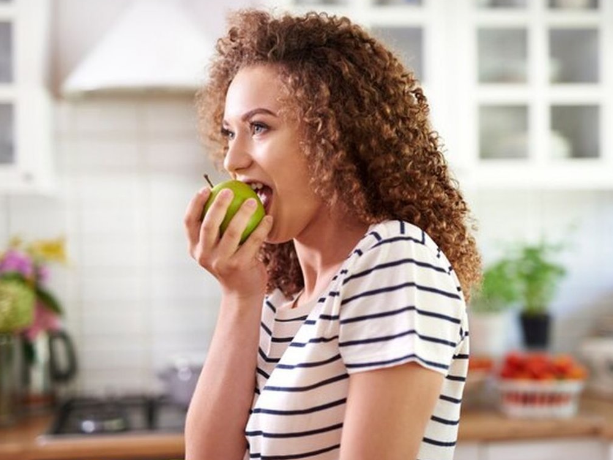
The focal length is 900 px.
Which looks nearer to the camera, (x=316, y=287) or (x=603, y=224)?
(x=316, y=287)

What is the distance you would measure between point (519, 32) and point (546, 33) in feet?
0.27

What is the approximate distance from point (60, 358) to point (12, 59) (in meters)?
0.97

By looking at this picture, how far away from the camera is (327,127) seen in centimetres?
98

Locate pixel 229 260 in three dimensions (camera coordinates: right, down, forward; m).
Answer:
(-0.09, 0.03, 1.02)

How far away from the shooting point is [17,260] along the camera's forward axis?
8.61 feet

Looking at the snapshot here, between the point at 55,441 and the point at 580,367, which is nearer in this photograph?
the point at 55,441

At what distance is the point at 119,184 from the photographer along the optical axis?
2976 millimetres

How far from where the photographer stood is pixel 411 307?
2.81 ft

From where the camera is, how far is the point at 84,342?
298 cm

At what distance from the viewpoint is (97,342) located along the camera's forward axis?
2980 millimetres

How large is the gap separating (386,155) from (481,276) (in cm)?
24

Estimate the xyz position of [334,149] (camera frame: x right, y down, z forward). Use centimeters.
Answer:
(3, -9, 98)

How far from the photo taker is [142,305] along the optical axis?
2.99 m

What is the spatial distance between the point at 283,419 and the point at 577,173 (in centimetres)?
202

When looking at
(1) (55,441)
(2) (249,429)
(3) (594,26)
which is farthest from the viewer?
(3) (594,26)

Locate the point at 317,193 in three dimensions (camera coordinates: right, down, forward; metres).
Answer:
(0.01, -0.04, 1.00)

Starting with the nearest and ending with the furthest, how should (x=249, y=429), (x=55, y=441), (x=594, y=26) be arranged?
(x=249, y=429) < (x=55, y=441) < (x=594, y=26)

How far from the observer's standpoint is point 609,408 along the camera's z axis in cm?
271

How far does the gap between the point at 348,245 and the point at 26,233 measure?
2.12 metres

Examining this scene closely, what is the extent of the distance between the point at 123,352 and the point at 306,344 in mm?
2161

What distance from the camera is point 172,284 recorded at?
299 cm

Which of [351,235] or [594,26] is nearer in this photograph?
[351,235]
